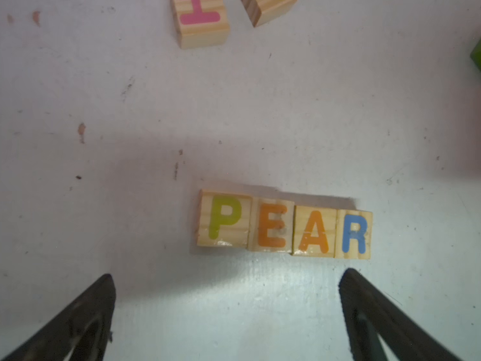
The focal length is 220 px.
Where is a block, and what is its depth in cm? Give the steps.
Position in the image: (199, 10)
Edge pixels: (173, 18), (225, 9)
Size in the image = sqrt((225 - 173)**2 + (18 - 9)**2) = 53 px
Physical size ~ 3.1 cm
Distance = focal length * physical size / size in the image = 220 * 3.1 / 53 = 12.9 cm
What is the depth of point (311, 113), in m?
0.155
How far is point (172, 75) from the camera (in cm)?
13.4
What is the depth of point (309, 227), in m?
0.136
